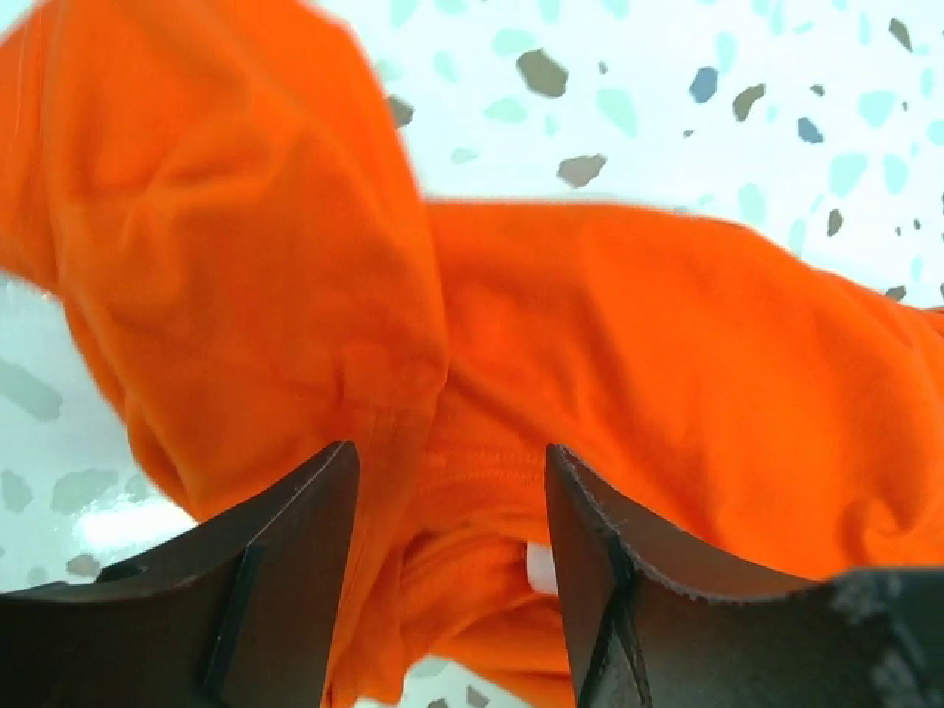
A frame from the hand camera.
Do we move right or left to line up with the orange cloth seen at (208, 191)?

Left

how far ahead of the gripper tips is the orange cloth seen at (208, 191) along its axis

70 millimeters

